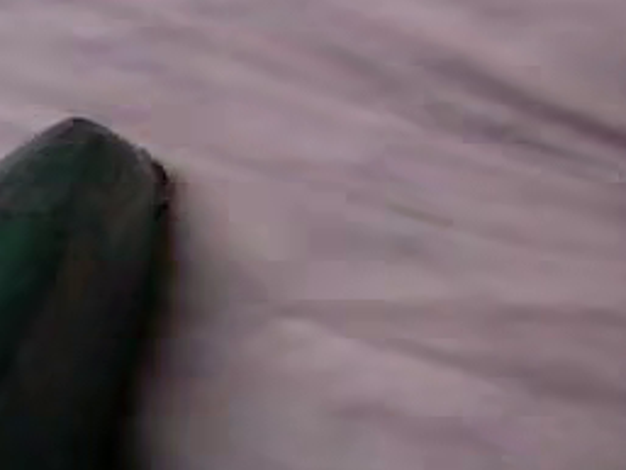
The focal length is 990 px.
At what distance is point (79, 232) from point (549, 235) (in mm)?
46

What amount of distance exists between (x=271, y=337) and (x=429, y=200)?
21 mm

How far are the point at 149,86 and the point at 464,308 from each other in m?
0.04

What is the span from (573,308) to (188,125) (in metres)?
0.04

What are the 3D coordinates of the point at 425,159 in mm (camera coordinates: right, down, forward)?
(12, -8, 102)

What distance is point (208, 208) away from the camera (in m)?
0.10

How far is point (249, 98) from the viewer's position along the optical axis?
0.11 meters

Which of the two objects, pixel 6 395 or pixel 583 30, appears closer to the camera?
pixel 6 395

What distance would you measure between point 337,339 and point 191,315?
1.4 cm

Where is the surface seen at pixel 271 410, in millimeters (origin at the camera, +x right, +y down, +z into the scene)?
(-4, 16, 94)

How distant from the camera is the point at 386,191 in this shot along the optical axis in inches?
3.99

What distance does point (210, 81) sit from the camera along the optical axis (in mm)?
107

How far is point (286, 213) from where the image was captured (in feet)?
0.34

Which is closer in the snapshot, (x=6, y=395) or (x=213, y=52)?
(x=6, y=395)

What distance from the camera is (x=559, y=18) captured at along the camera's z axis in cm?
10.2

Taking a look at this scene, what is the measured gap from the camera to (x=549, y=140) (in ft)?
0.33

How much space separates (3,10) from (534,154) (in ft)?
0.20

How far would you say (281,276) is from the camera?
10.0cm

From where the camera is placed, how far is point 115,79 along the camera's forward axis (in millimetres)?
107

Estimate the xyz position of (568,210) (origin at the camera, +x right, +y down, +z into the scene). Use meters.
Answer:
(0.026, -0.002, 0.098)
